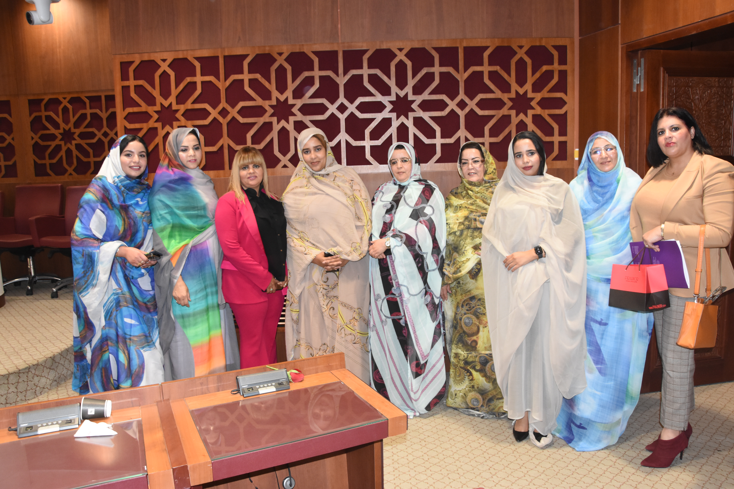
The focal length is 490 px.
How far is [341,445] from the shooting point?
1.39 meters

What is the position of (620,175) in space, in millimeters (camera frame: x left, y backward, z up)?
(-1304, -2541, 356)

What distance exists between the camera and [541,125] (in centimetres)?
366

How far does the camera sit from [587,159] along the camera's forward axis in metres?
2.60

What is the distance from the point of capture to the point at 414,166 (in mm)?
2984

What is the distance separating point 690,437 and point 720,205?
1333 mm

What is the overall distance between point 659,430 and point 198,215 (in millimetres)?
2827

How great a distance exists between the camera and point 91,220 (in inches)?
99.6

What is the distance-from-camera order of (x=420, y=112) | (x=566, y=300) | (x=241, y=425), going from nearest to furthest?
(x=241, y=425) < (x=566, y=300) < (x=420, y=112)

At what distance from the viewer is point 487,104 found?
143 inches

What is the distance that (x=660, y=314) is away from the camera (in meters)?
2.45

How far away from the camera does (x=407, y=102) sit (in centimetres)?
361

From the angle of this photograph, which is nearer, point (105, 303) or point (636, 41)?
point (105, 303)

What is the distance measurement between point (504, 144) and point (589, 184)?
45.4 inches

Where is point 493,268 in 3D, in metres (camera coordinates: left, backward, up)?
(-0.69, -2.67, -0.13)

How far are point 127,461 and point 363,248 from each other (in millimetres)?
1819

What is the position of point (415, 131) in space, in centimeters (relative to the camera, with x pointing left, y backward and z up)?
(-36, -363, 83)

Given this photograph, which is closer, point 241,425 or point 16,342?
point 241,425

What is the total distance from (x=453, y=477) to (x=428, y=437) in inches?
16.1

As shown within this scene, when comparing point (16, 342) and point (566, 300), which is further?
point (16, 342)

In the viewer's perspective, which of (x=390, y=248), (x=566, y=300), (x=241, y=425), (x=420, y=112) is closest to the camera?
(x=241, y=425)

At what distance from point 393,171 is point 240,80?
57.0 inches

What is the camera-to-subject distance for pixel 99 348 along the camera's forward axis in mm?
2566
